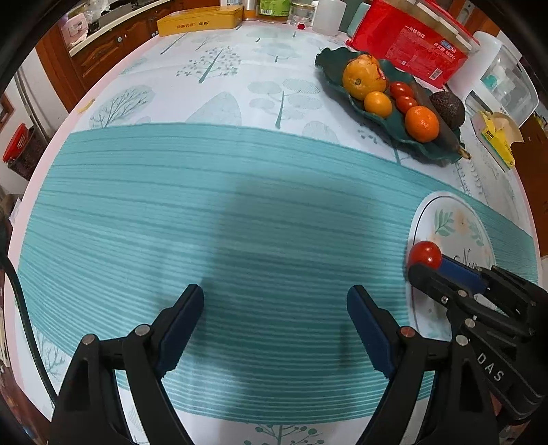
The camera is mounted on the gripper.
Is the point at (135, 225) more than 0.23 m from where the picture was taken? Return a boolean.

False

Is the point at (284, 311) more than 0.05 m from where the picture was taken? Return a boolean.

True

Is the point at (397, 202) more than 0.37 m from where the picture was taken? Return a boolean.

False

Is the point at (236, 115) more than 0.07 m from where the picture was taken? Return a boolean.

True

